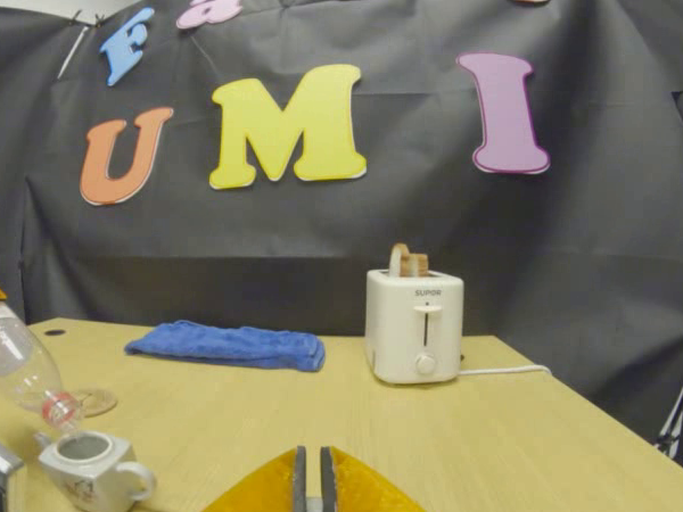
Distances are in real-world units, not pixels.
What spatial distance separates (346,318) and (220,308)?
0.929ft

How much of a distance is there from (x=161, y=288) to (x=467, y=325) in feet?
2.306

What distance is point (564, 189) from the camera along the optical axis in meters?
0.602

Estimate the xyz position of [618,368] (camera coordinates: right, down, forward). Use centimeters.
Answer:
(59.5, 24.4, 56.4)

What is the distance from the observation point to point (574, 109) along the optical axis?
574 millimetres

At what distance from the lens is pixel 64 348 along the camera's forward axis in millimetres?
551

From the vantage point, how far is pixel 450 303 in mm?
467

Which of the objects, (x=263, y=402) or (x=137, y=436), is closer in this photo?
(x=137, y=436)

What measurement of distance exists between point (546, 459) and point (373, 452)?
0.563 ft

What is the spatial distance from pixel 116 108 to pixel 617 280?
4.621 feet

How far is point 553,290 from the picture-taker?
2.050ft

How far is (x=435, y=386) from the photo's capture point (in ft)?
1.545

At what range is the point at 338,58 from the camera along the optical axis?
73.5 cm

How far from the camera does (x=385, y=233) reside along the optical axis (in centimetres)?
70.2

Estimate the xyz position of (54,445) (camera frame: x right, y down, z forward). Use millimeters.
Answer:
(-196, 140, 154)

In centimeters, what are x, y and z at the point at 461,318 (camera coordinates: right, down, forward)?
(16.8, 9.5, 47.9)

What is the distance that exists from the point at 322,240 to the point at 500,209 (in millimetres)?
359

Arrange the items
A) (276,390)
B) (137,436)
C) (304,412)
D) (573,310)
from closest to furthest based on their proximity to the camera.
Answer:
1. (137,436)
2. (304,412)
3. (276,390)
4. (573,310)

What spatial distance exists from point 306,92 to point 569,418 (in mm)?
833

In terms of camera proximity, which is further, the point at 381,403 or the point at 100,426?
the point at 381,403

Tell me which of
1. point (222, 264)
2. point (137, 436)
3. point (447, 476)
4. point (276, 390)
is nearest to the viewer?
point (447, 476)

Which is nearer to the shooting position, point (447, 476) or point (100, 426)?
point (447, 476)

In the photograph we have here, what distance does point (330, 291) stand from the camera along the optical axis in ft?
2.386
